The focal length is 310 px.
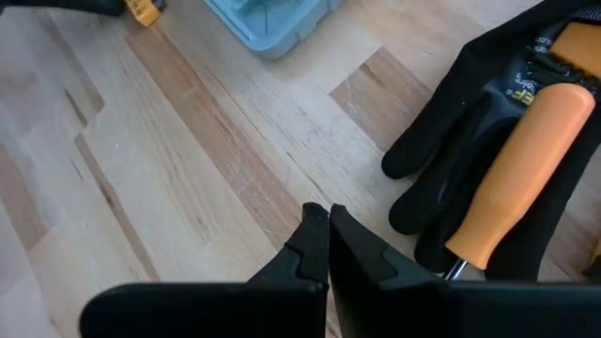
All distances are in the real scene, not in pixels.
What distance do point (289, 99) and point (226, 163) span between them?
60mm

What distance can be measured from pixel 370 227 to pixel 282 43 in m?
0.12

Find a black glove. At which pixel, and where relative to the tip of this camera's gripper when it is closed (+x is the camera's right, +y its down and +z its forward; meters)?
[470,141], offset (0.075, -0.033, 0.045)

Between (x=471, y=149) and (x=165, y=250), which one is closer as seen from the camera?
(x=471, y=149)

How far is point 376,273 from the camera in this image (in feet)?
0.20

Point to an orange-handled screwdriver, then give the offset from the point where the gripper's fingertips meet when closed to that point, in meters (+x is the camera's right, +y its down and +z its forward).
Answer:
(521, 178), offset (0.088, -0.015, 0.025)

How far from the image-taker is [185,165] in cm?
21.5

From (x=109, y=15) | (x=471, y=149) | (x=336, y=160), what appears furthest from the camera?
(x=109, y=15)

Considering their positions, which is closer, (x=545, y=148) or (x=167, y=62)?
(x=545, y=148)

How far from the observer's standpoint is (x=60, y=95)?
26.0cm

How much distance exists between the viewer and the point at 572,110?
0.13 m

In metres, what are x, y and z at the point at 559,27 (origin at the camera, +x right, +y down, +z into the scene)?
(0.129, -0.071, 0.151)

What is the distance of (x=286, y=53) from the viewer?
0.20 meters

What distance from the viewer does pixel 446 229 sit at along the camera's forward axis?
0.15 metres

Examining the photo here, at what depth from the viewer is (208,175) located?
8.21 inches

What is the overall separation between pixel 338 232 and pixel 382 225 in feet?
0.32

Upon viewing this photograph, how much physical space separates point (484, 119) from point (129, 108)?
0.24m

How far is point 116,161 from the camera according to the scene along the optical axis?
23.3 cm

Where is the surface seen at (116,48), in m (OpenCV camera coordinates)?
(-0.151, -0.100, 0.248)
